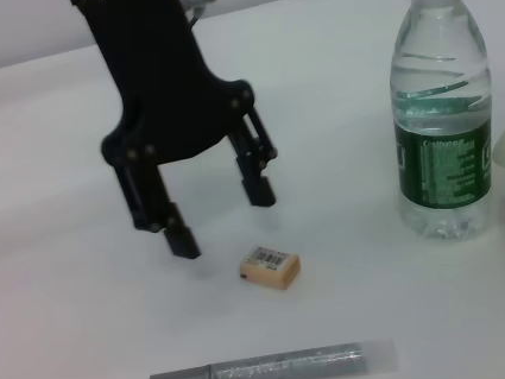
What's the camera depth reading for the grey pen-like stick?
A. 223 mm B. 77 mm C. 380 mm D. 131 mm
C
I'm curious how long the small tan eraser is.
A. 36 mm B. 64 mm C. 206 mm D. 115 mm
A
